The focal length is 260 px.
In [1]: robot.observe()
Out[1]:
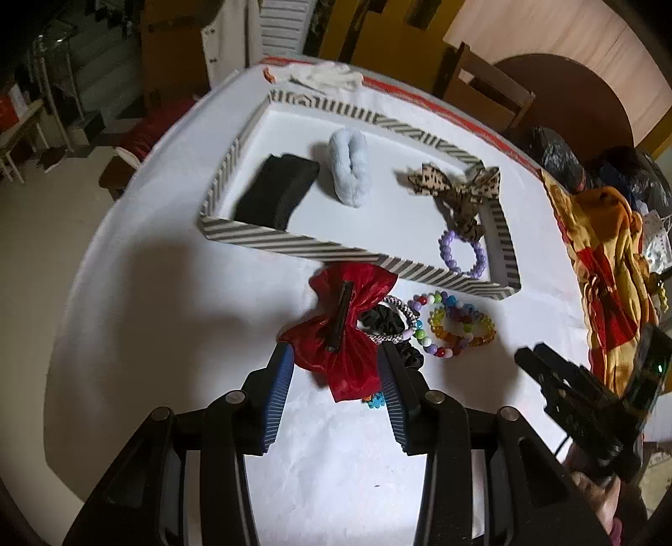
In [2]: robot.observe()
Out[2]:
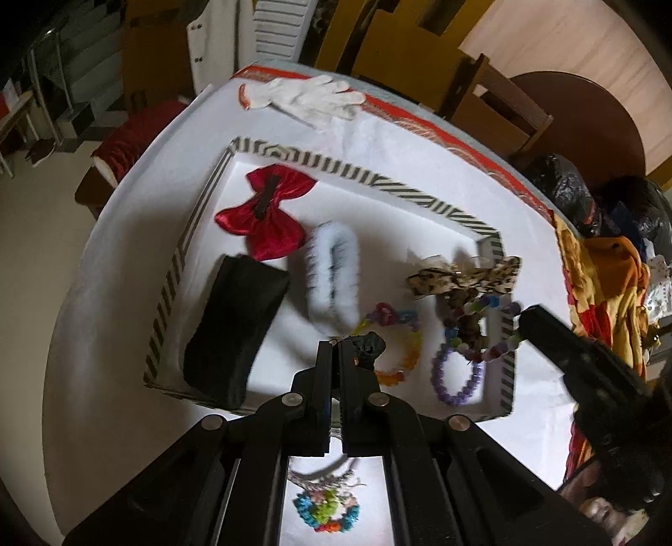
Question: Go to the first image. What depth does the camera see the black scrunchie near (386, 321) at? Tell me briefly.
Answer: Around 20.7 centimetres.

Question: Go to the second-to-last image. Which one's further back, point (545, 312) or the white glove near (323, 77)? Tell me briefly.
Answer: The white glove near (323, 77), I'd say.

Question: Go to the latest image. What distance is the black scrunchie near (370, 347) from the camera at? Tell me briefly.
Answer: Looks like 13.4 centimetres.

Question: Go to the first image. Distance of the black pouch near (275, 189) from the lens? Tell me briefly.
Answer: Somewhere near 20.8 centimetres.

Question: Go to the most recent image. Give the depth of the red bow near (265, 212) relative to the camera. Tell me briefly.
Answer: Somewhere near 20.4 centimetres.

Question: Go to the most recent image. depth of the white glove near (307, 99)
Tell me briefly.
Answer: 30.2 centimetres, roughly.

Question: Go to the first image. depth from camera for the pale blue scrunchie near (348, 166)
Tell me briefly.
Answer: The pale blue scrunchie near (348, 166) sits about 22.8 centimetres away.

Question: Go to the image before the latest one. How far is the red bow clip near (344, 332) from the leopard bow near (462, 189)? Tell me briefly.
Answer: Straight line: 25.2 centimetres.

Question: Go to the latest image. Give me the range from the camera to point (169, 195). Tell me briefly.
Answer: I'd say 20.4 centimetres.

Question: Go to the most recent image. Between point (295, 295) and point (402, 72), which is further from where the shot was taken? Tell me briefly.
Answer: That would be point (402, 72).

